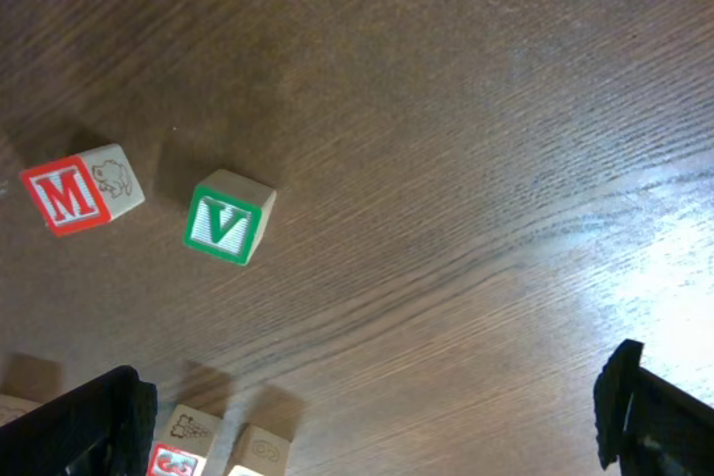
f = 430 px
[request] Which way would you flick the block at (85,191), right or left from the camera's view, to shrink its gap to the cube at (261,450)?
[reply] right
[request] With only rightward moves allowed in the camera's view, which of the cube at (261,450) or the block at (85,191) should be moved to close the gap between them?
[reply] the block
